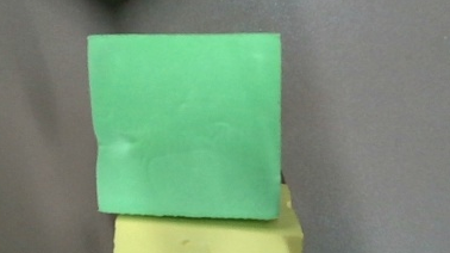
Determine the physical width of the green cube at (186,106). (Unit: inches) Approximately 2.3 inches.
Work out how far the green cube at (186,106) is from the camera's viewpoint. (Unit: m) Approximately 0.145 meters.
